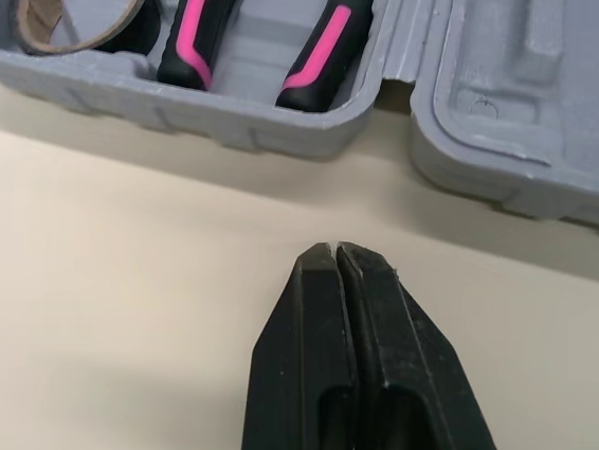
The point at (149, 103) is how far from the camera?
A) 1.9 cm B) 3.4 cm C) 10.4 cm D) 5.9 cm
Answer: C)
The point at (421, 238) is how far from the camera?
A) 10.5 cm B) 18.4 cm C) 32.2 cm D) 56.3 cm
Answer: A)
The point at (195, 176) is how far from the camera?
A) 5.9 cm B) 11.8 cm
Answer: B)
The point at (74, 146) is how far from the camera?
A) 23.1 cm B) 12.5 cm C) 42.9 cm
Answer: B)
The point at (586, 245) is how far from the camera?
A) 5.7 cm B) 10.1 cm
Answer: B)
